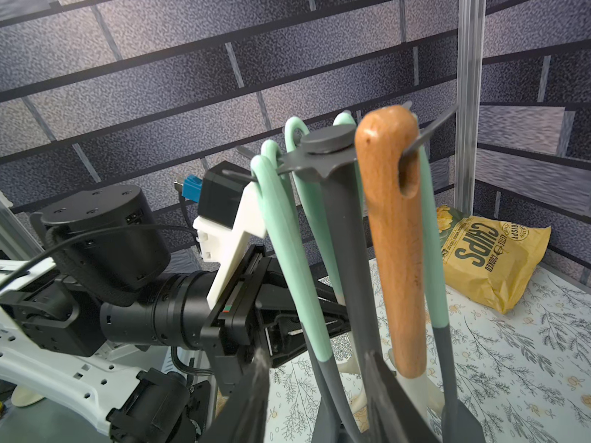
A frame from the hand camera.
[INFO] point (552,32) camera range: 15.4 inches
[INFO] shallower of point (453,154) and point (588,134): Point (588,134)
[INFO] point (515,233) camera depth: 19.3 inches
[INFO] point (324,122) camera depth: 21.7 inches
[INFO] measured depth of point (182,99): 19.4 inches
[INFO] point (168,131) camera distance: 20.1 inches
